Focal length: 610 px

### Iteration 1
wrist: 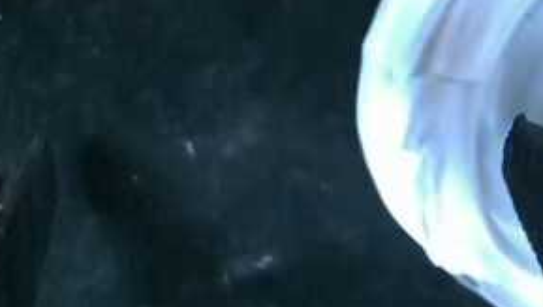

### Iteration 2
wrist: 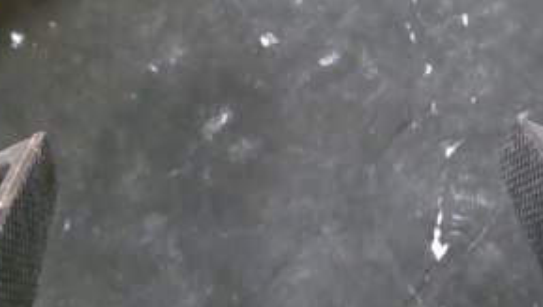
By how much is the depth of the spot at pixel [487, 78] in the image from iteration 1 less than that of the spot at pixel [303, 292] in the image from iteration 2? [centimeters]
11.6 cm
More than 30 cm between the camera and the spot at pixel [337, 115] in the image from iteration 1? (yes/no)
no
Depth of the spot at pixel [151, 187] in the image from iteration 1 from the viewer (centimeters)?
around 14.3 cm
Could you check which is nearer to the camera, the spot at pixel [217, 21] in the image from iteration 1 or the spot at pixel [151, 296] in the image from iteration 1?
the spot at pixel [217, 21] in the image from iteration 1
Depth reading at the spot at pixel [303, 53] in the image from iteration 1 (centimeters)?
around 13.6 cm
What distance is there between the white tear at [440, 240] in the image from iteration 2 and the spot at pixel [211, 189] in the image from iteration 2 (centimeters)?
around 10.4 cm
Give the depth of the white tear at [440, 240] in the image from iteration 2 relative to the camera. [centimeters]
around 27.1 cm
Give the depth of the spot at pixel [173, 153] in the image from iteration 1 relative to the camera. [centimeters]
around 14.0 cm
